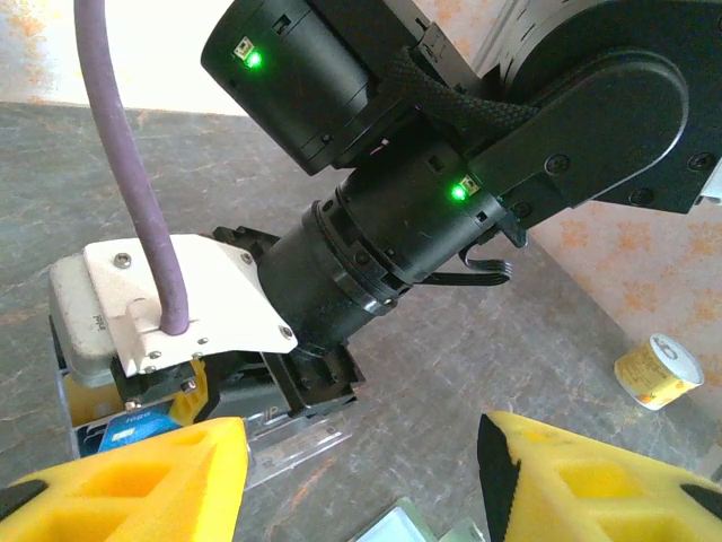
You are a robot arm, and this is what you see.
Query: Quick one: how much further out is the spot at pixel [342, 311] than the spot at pixel [592, 465] in centimeters? Answer in a sentence.
Result: Depth-wise, the spot at pixel [342, 311] exceeds the spot at pixel [592, 465] by 12.2 centimetres.
Query: How far off is the spot at pixel [627, 165] from whoever took this picture in centimeters? Answer in a sentence.
Result: The distance between the lens and the spot at pixel [627, 165] is 12.8 centimetres.
Query: In three-dimensional space, how far apart are the spot at pixel [592, 465] and the spot at pixel [190, 412] in centimeters? Answer in a sentence.
Result: The straight-line distance between the spot at pixel [592, 465] and the spot at pixel [190, 412] is 19.9 centimetres.
Query: What distance separates the spot at pixel [17, 440] from the camera in centimeters? Answer in a sentence.
Result: The picture puts the spot at pixel [17, 440] at a depth of 28.9 centimetres.
